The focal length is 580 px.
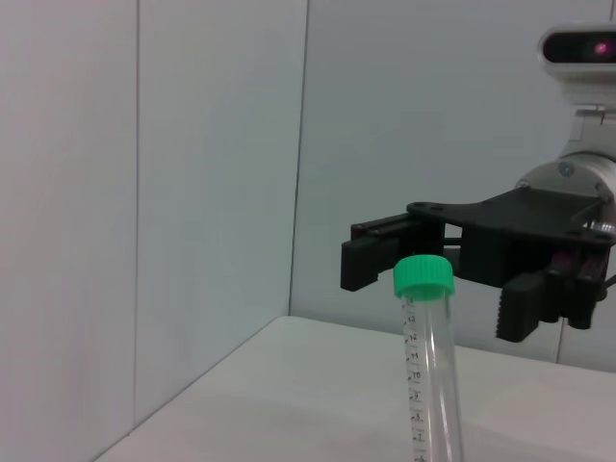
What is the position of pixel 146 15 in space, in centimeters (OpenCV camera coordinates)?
(-13.1, -18.4, 49.9)

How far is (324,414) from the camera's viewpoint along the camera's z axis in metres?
0.606

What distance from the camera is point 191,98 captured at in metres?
0.580

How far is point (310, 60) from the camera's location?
0.857m

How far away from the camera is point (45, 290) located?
0.426 meters

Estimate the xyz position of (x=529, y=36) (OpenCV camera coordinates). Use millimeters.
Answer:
(293, -254, 763)

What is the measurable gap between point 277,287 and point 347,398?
260 millimetres

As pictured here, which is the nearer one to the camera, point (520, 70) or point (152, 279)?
point (152, 279)

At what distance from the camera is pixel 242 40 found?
26.29 inches

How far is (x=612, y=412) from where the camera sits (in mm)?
662

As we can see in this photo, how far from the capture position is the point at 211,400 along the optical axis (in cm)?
60.5

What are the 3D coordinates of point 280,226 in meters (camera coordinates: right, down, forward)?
(-0.031, -0.010, 0.848)

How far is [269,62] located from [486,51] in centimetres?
28.9

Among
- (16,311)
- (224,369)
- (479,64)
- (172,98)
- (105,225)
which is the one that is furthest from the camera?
(479,64)

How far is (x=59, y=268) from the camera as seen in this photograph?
0.436m

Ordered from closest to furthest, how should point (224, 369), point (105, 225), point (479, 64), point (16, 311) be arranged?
point (16, 311)
point (105, 225)
point (224, 369)
point (479, 64)

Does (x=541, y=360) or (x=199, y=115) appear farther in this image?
(x=541, y=360)

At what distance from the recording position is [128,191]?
1.651 feet

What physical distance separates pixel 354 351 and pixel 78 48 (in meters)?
0.511

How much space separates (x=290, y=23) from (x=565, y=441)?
59.8 cm

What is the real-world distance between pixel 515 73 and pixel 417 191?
7.80 inches

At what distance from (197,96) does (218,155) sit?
7.7cm
